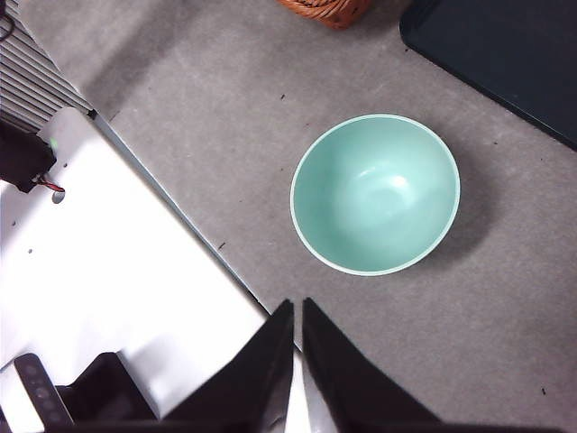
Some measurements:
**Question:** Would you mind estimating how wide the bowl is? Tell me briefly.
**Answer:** Somewhere near 4.6 inches.

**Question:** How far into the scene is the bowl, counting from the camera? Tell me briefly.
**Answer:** 13.3 inches, roughly.

